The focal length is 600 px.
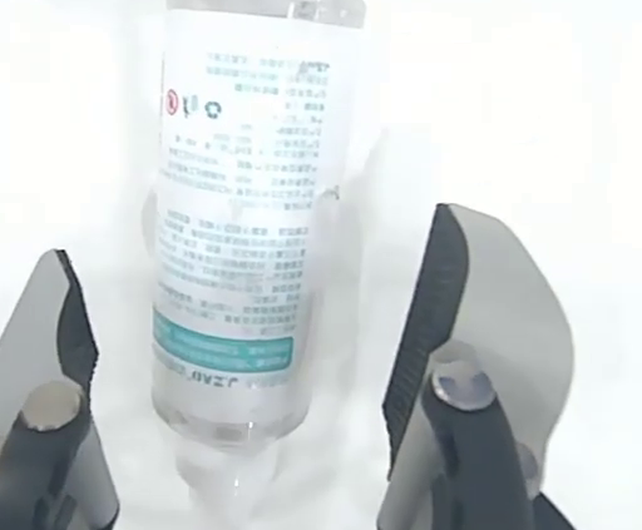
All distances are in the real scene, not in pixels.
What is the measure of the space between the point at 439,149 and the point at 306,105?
0.049 metres

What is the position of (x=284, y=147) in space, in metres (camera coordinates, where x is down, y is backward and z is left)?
(-0.021, -0.112, 0.007)

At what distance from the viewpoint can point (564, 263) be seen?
15.8 centimetres

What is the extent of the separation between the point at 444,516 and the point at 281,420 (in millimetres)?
70

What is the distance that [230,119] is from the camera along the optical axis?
0.358 ft

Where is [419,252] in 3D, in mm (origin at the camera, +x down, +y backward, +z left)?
(-2, -158, -25)

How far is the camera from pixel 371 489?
0.183 metres

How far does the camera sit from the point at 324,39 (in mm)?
107

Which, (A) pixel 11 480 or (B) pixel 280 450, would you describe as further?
(B) pixel 280 450

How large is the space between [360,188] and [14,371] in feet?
0.291

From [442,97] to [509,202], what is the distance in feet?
0.103

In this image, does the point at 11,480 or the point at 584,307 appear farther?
the point at 584,307

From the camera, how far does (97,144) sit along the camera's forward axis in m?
0.149

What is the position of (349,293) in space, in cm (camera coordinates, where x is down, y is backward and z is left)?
(0.9, -16.2, -0.8)

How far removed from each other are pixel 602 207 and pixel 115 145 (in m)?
0.122

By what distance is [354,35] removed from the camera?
112 millimetres

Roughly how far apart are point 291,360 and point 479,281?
0.048 meters

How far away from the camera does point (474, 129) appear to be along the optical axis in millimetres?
146

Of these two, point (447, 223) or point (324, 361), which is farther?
point (324, 361)

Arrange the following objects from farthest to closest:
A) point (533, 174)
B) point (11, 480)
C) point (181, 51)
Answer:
point (533, 174) → point (181, 51) → point (11, 480)

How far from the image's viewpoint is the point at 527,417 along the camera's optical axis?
8.9cm

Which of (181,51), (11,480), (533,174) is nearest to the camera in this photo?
(11,480)

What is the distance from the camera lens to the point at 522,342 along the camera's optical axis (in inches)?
3.77
